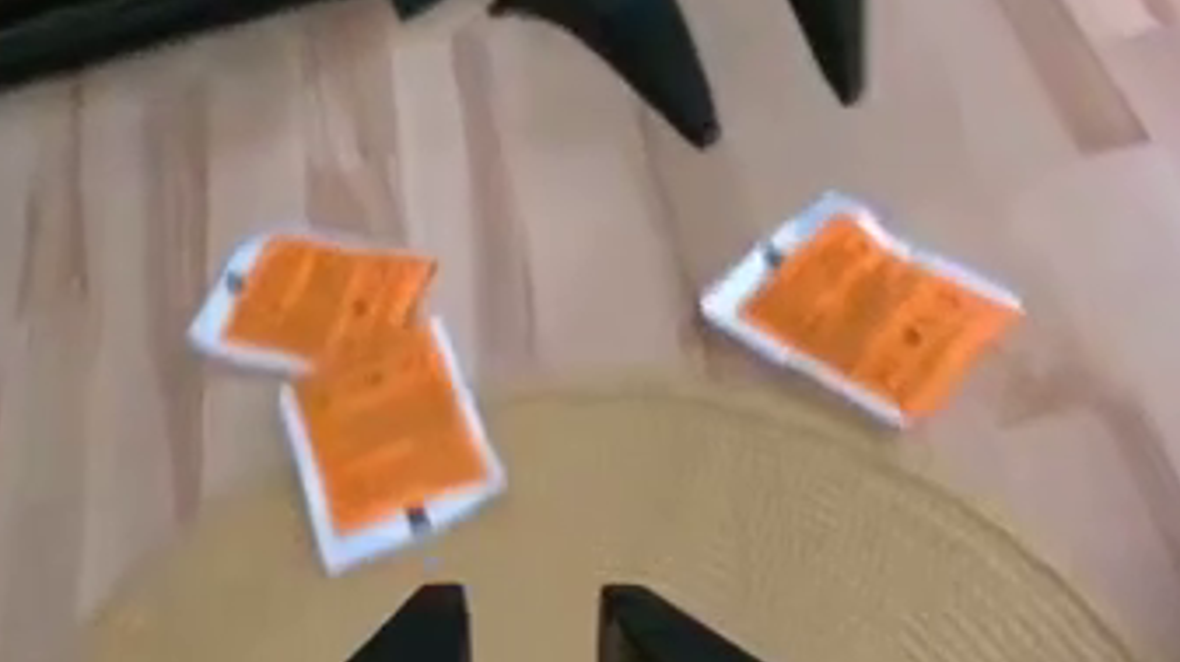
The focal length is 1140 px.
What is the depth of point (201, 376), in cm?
44.3
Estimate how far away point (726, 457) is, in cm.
36.9
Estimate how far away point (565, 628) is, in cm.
35.2
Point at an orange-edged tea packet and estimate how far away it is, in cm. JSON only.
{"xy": [838, 299], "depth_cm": 38.7}
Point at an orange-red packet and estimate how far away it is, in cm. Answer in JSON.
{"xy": [316, 288], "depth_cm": 44.7}
